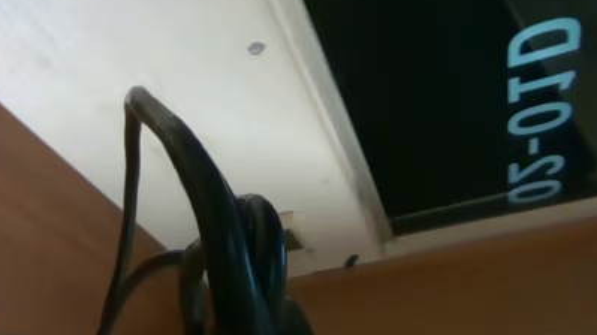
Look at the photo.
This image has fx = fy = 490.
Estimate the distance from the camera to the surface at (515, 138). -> 78.0 cm
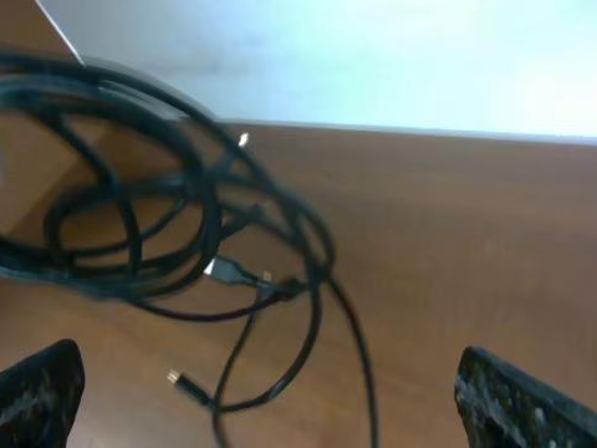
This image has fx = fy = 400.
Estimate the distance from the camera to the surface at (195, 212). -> 69.7 cm
